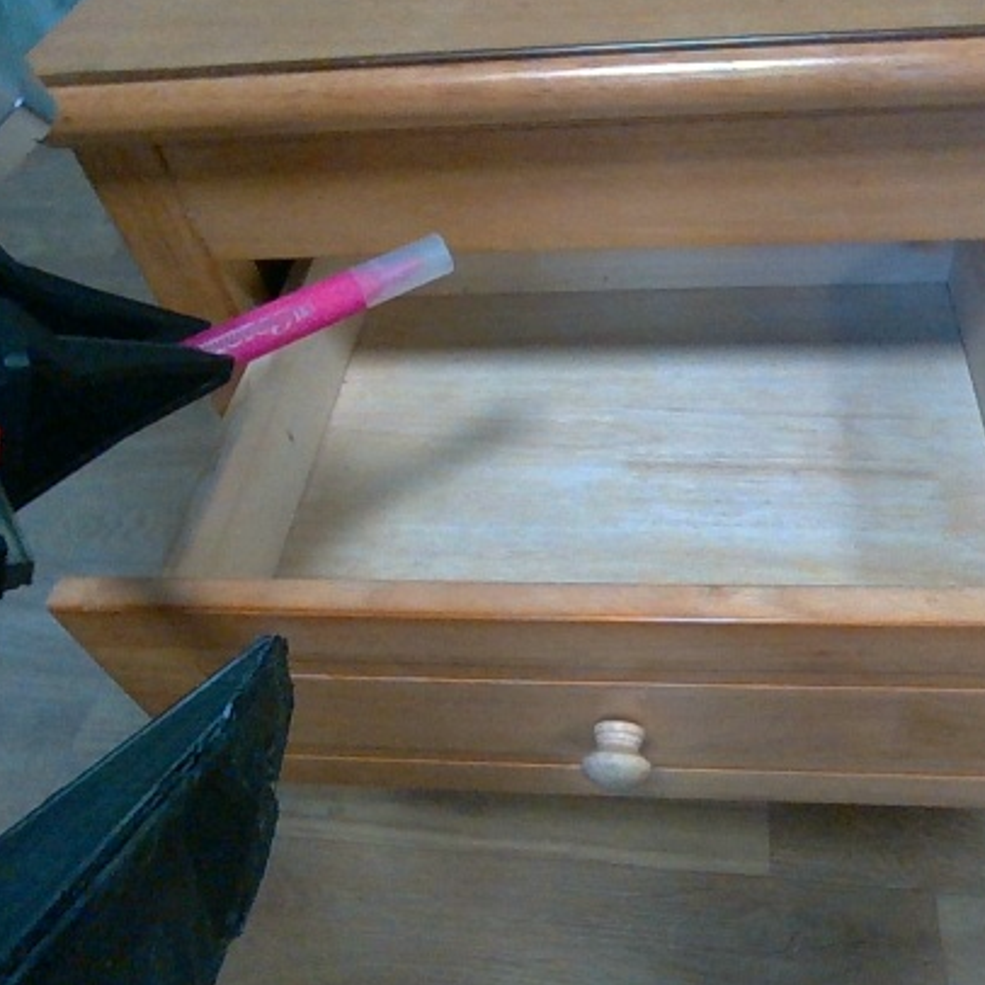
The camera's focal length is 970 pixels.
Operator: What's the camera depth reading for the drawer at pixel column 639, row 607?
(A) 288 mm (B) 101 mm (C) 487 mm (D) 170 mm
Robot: A
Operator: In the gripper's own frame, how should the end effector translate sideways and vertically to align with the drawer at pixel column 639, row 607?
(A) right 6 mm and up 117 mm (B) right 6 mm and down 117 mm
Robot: B
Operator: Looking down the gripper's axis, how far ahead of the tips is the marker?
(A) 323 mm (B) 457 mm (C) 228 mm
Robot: C
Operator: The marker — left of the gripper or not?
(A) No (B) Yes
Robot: B
